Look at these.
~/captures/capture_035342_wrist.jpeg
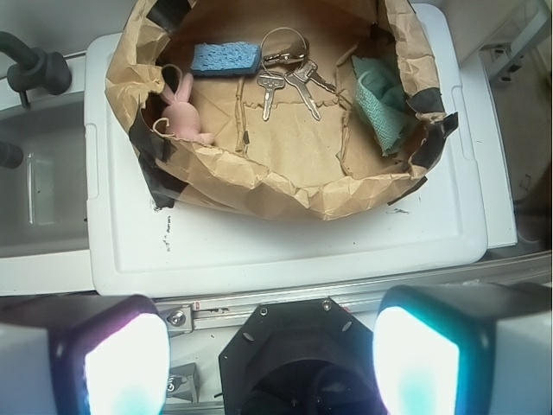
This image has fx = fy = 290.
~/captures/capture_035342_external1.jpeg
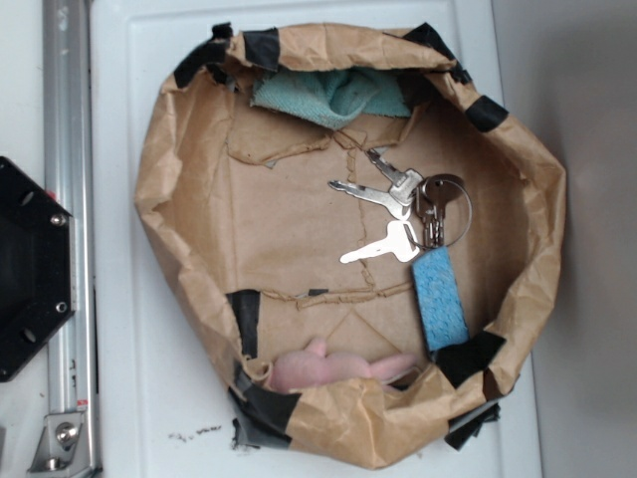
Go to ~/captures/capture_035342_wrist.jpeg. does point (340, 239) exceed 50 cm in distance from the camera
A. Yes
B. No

B.

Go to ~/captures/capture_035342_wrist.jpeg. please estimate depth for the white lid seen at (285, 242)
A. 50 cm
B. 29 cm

B.

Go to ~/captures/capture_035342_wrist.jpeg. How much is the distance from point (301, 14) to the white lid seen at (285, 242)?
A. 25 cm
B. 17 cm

A.

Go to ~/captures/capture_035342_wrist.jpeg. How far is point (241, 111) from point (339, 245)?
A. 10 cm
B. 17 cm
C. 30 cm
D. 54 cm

B.

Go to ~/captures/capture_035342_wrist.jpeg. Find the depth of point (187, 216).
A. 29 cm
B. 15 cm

A.

